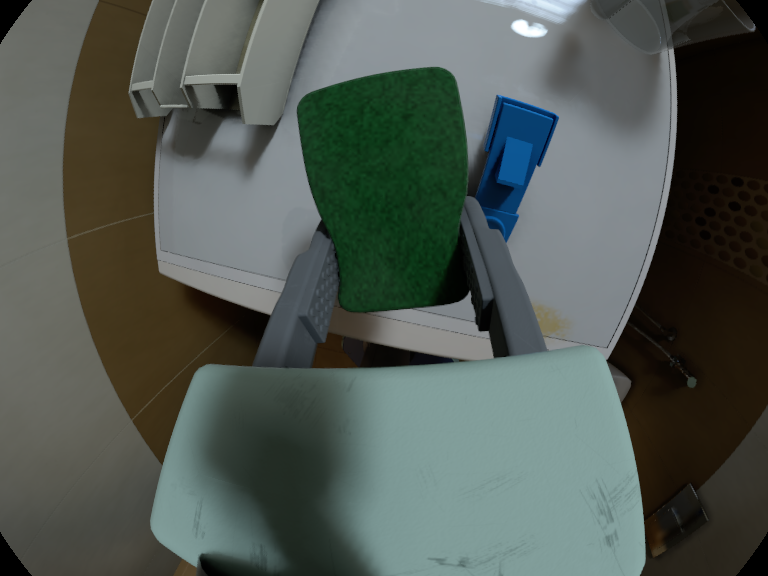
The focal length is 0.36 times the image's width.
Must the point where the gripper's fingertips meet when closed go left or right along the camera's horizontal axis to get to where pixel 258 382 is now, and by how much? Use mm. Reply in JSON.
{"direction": "left", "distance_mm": 31}

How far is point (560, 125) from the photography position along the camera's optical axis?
174 millimetres

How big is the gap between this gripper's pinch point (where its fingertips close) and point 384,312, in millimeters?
147

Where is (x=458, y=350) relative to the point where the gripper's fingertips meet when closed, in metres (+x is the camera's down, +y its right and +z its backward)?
(0.102, 0.068, -0.138)

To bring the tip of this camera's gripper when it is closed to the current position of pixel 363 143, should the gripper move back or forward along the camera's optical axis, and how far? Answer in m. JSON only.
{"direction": "back", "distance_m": 0.037}

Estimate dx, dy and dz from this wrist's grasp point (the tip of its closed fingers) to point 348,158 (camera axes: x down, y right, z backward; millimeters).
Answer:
(-10, -21, 34)

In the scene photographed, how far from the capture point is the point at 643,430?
0.599 m

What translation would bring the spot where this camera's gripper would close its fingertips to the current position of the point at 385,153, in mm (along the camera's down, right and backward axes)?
(-11, -7, 37)

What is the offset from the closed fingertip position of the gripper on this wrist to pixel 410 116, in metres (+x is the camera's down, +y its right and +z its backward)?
(-0.025, 0.002, 0.042)

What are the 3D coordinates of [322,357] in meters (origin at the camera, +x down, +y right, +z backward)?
(0.360, -0.318, -1.365)

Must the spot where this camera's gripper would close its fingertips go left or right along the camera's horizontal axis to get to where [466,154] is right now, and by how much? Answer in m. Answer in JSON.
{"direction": "right", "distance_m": 0.023}

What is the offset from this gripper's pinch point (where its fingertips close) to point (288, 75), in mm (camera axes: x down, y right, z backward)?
(-145, -90, -48)

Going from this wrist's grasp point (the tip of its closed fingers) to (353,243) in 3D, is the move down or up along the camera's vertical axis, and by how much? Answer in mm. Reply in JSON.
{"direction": "down", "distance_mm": 21}

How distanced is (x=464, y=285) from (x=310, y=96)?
0.098m

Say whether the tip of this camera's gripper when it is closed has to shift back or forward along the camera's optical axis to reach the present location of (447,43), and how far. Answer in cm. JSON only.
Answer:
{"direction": "forward", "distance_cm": 3.4}

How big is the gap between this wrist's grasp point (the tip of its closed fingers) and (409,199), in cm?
3.4

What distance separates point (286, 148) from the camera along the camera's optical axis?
0.216 m

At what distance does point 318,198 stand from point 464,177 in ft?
0.183

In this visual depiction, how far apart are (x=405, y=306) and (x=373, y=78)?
0.303 ft

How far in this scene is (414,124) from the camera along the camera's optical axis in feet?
0.288
